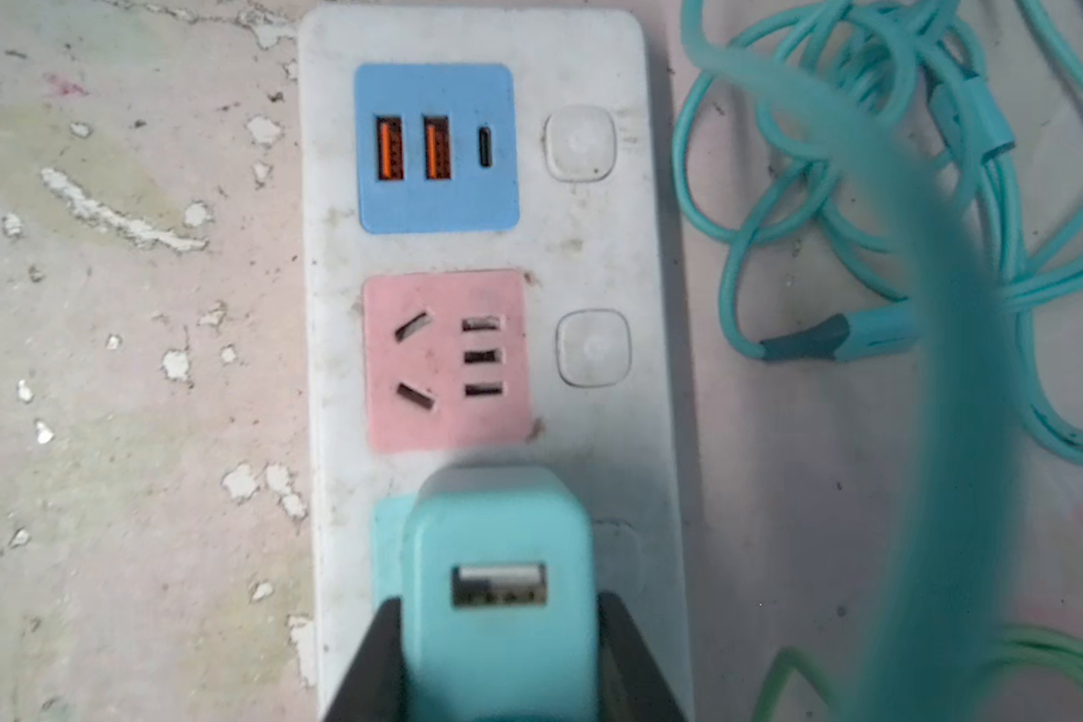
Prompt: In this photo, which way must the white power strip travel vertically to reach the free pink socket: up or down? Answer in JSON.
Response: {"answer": "down"}

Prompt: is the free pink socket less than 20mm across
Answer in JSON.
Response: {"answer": false}

